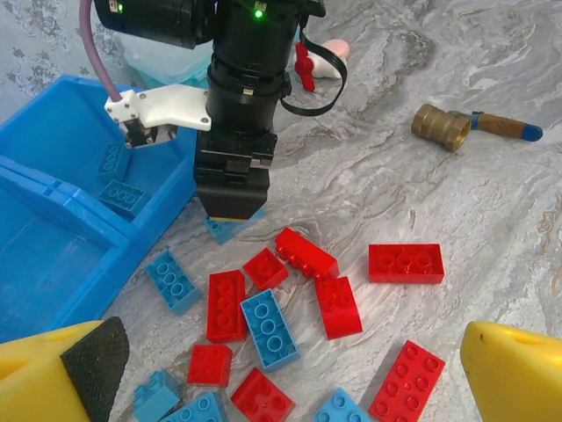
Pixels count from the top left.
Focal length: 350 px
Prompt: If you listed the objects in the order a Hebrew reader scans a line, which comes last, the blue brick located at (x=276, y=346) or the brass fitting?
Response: the blue brick

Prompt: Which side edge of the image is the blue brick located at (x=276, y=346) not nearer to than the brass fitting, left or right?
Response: right

